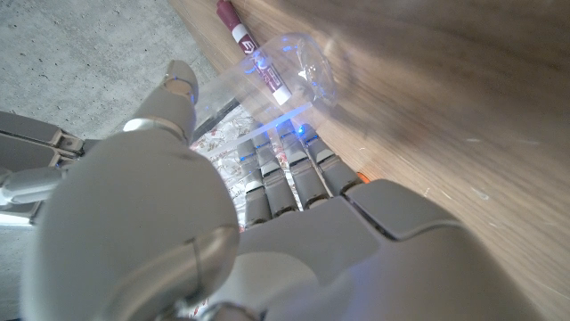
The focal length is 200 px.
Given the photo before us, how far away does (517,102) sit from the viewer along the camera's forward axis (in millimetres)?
69

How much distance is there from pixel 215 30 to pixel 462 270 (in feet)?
1.432

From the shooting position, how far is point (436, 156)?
0.378ft

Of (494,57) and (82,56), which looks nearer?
(494,57)

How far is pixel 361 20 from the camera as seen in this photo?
0.098m

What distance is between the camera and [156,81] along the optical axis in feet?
2.439

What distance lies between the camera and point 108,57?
0.625 metres

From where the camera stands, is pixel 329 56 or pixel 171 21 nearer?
pixel 329 56

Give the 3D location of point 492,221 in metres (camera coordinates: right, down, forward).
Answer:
(0.120, 0.029, 0.112)

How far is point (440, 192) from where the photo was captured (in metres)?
0.134

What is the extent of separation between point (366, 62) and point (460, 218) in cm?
11.4

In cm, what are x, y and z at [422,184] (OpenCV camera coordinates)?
(10.3, 1.3, 14.5)

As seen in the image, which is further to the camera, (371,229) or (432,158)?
(432,158)

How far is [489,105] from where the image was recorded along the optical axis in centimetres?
7.6

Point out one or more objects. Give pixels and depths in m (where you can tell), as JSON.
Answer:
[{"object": "clear bottle", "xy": [298, 66]}, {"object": "marker", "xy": [251, 43], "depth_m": 0.227}]

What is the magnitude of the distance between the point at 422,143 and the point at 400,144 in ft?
0.061

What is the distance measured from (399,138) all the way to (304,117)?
0.065 metres

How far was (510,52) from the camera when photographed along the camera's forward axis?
2.44 inches
